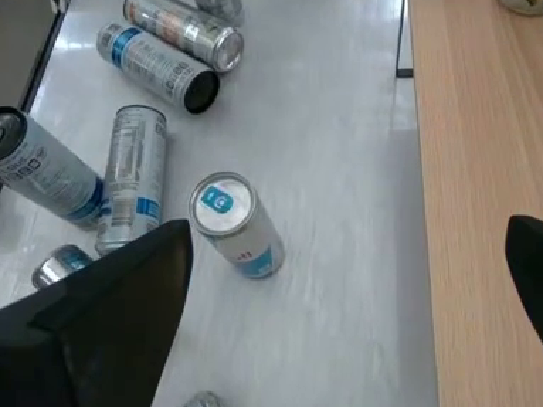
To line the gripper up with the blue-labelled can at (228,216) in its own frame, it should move 66 millimeters to the left and 97 millimeters down.
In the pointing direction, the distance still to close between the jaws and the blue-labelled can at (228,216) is 207 millimeters.
